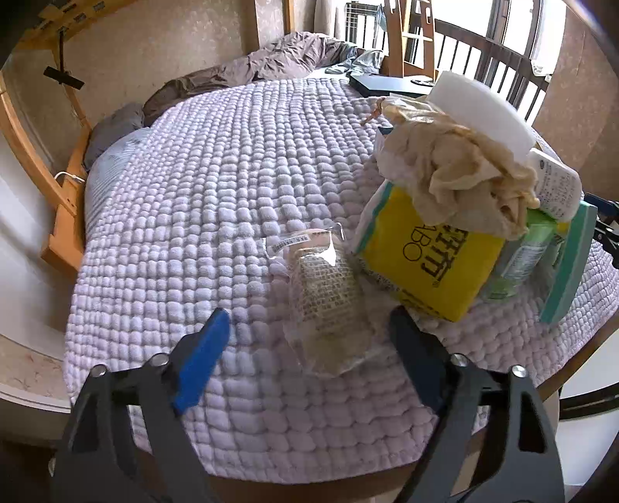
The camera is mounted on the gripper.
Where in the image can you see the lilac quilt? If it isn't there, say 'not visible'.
<217, 216>

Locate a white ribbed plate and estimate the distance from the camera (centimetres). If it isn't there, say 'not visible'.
not visible

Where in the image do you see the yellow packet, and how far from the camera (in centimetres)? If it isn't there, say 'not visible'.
<430, 263>, 10cm

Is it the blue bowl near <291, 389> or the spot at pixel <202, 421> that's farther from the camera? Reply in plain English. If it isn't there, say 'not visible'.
not visible

